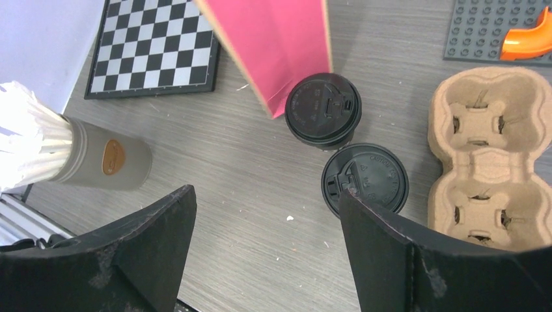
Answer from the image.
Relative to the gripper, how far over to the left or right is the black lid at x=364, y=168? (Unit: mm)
100 mm to the right
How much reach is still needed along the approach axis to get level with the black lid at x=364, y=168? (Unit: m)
0.100 m
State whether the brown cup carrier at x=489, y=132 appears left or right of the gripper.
right
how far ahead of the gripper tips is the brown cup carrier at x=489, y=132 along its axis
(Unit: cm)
15.1 cm
